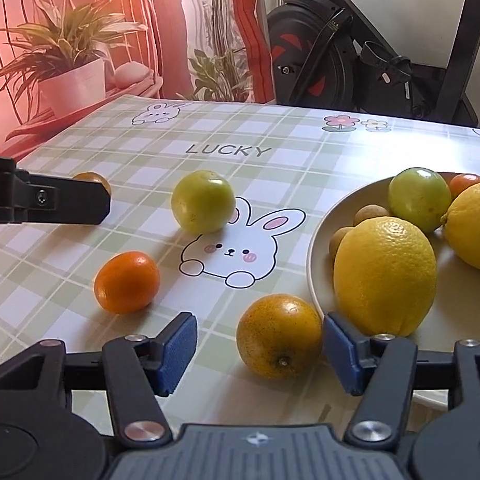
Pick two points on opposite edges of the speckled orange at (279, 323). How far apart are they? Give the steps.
True size ≈ 4.2 cm
Opposite edges: (279, 293), (279, 380)
Size in the image = 380 − 293 = 87 px
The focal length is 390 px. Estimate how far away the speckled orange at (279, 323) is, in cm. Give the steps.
Depth = focal length × true size ÷ size in the image = 390 × 4.2 ÷ 87 = 18.8 cm
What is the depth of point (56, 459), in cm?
4.6
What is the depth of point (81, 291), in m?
0.253
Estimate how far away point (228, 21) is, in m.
0.980
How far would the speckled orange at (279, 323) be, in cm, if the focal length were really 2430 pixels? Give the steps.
Depth = focal length × true size ÷ size in the image = 2430 × 4.2 ÷ 87 = 117.3 cm
